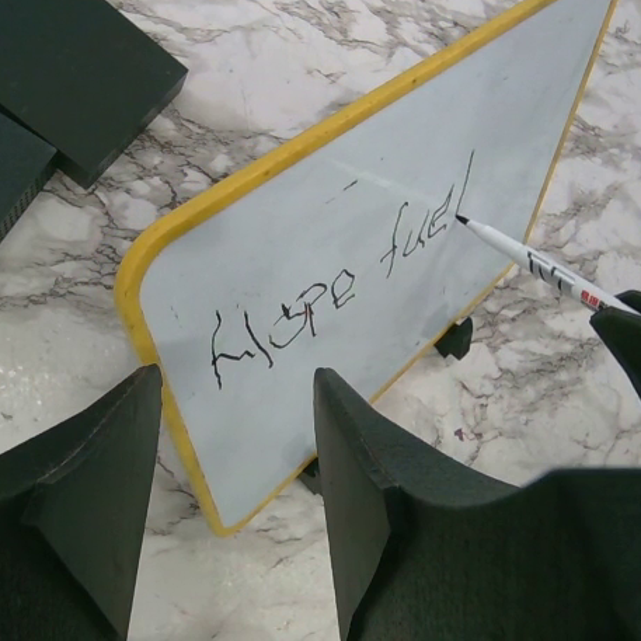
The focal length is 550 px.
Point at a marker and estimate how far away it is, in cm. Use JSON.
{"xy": [595, 298], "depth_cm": 24.7}
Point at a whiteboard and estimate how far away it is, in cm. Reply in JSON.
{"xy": [327, 255], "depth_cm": 20.9}
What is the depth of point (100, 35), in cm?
33.2
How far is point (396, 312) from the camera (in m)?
0.289
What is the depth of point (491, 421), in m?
0.400
